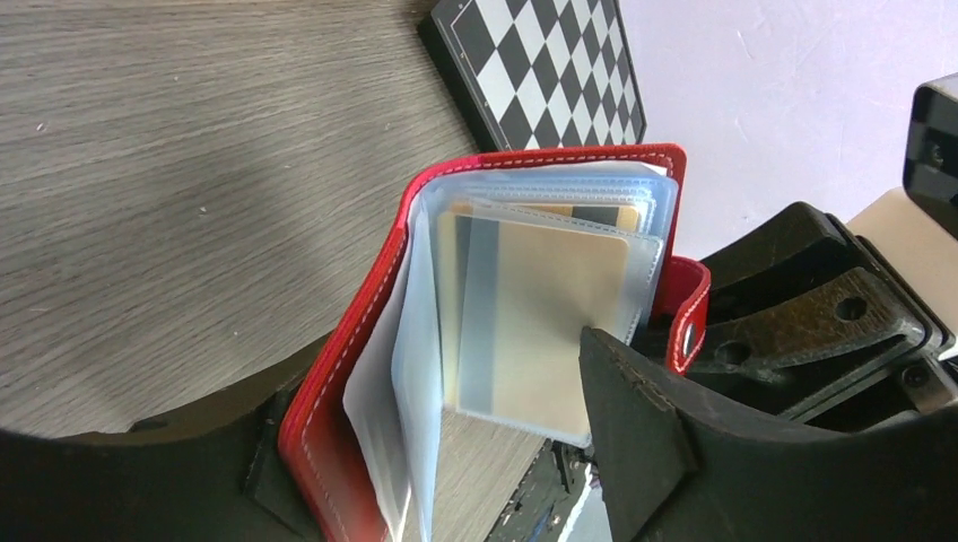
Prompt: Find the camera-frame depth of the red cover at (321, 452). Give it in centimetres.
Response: 9.0

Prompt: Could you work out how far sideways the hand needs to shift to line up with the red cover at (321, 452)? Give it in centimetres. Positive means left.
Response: 2.6

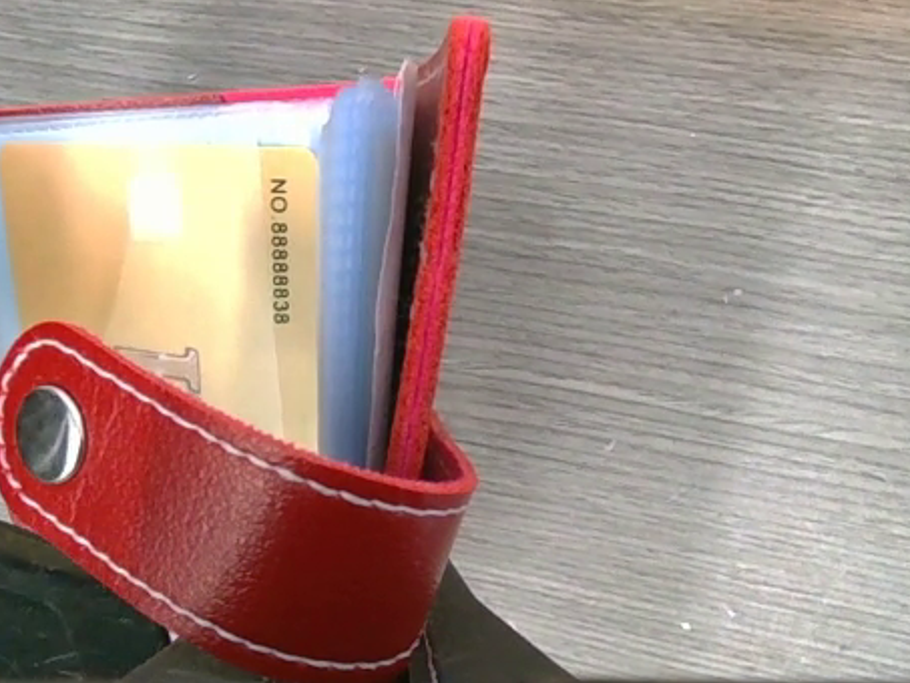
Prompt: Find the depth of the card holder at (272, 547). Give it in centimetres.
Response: 7.5

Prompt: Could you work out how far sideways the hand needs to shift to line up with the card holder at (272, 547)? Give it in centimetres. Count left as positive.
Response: 0.6

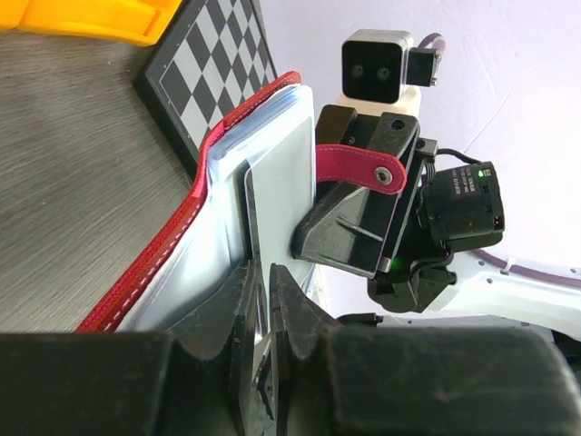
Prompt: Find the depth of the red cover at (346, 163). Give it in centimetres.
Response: 19.6

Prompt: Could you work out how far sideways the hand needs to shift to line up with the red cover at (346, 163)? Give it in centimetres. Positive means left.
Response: -4.2

